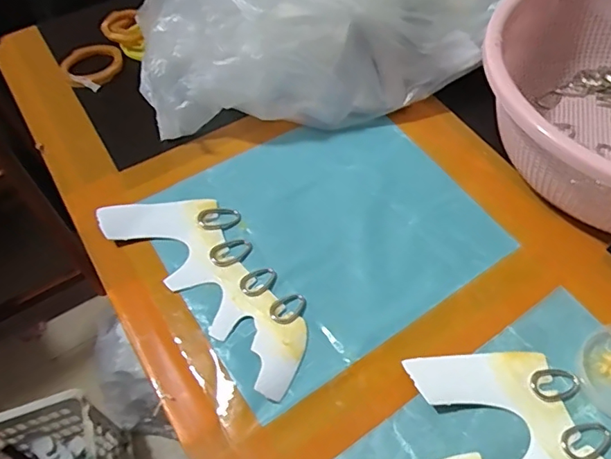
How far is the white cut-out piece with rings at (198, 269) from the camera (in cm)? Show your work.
Edge pixels: (96, 210), (281, 400)
Actual size ≈ 20.7 cm
Apparent size = √((281 − 96)² + (400 − 210)²) = 265 px
Focal length ≈ 510 px
Depth = focal length × actual size / apparent size = 510 × 20.7 / 265 = 39.8 cm
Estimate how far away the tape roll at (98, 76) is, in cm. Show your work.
Edge pixels: (60, 65), (123, 65)
Actual size ≈ 6.8 cm
Apparent size = 123 − 60 = 63 px
Depth = focal length × actual size / apparent size = 510 × 6.8 / 63 = 55.0 cm
